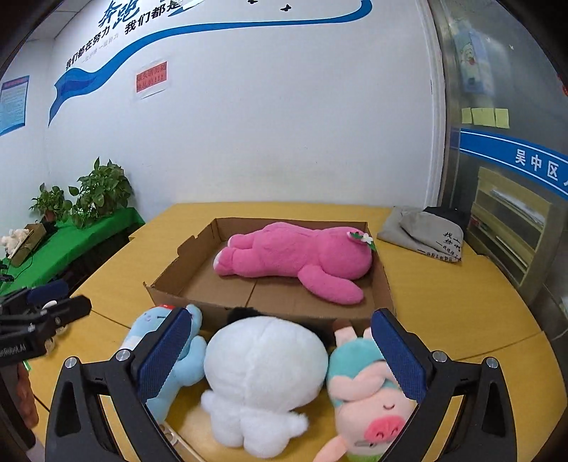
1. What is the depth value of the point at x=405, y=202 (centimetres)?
88.7 centimetres.
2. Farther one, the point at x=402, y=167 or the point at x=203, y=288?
It would be the point at x=402, y=167.
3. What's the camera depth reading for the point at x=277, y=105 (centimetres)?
It's 77.5 centimetres away.
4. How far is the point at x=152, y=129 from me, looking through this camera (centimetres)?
The point at x=152, y=129 sits about 88.3 centimetres away.
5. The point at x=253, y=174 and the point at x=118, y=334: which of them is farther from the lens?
The point at x=253, y=174 is the farther one.
